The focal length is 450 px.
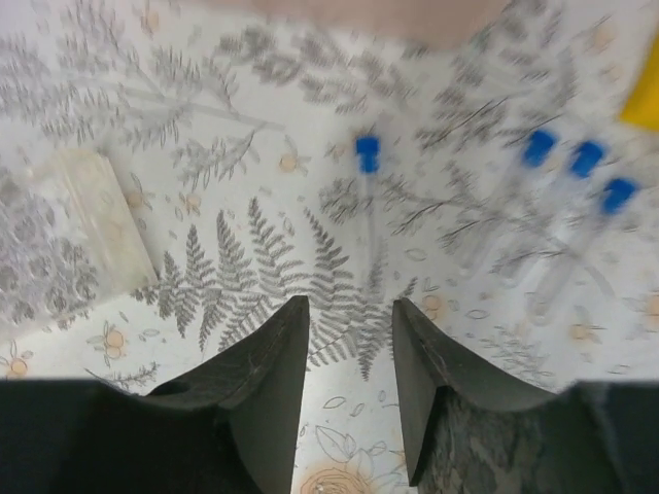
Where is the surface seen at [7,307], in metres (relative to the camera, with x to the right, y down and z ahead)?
(-0.184, 0.035, 0.263)

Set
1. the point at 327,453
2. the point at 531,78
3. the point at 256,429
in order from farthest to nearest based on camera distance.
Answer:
the point at 327,453 → the point at 531,78 → the point at 256,429

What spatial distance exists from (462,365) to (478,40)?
198 millimetres

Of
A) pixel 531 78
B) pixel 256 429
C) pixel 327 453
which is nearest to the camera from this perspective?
pixel 256 429

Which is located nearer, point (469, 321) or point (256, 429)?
point (256, 429)

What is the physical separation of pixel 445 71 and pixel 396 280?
112mm

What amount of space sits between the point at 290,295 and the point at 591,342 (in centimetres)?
16.1

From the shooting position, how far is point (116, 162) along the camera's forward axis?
0.251 m

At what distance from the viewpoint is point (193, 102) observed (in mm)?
245

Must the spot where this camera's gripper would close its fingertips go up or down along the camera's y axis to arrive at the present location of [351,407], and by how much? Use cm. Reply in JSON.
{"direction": "down", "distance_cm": 6.7}

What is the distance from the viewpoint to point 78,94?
252 millimetres

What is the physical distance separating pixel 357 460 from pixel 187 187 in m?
0.176

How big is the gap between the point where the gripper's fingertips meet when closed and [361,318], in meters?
0.093

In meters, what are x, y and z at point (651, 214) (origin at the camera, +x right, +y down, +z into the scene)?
(0.166, -0.017, 0.219)

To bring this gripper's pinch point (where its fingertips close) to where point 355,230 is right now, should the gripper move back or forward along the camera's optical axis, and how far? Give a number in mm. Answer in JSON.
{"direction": "forward", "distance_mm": 88}

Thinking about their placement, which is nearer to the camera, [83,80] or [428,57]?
[428,57]

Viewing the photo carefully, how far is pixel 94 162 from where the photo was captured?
25.3 cm

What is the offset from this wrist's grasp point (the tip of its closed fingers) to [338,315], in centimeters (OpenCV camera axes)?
(-0.2, 1.7, 9.1)

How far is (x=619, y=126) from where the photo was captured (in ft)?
0.720

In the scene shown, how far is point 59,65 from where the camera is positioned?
0.830 feet

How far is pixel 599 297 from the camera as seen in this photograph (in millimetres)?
224

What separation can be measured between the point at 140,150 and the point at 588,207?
241 millimetres

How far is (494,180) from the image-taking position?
0.228 m

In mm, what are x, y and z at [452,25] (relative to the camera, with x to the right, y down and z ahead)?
(64, -115, 227)

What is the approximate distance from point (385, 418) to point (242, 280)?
0.355 feet

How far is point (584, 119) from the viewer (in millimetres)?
221

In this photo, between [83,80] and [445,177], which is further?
[83,80]
